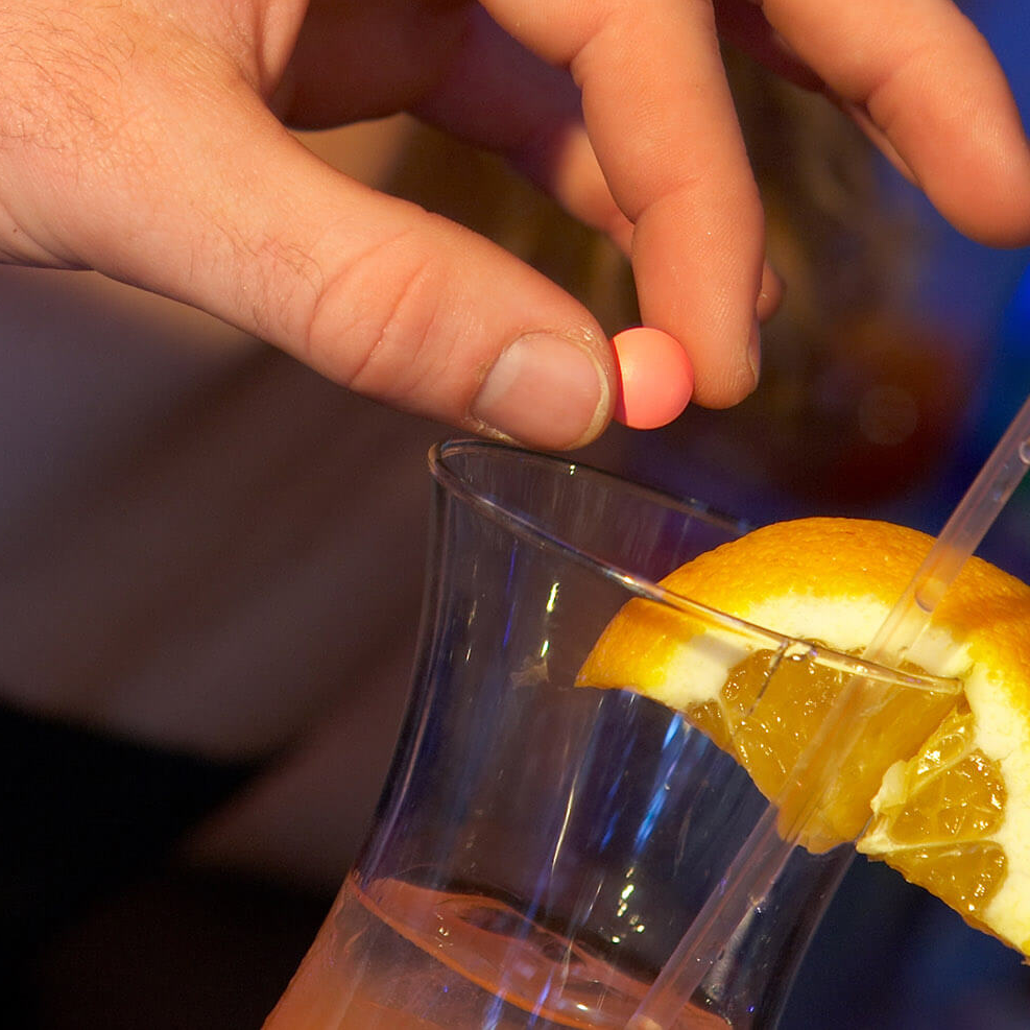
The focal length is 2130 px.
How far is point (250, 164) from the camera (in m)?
0.283
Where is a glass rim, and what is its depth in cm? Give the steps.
Position in the image: (642, 582)
Edge pixels: (435, 448), (953, 691)
Apparent size = √((953 - 435)² + (691 - 448)²) = 572 px
True size ≈ 7.3 cm
Depth = focal length × true size / apparent size = 2130 × 7.3 / 572 = 27.2 cm
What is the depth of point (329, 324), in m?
0.285
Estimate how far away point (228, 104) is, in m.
0.287
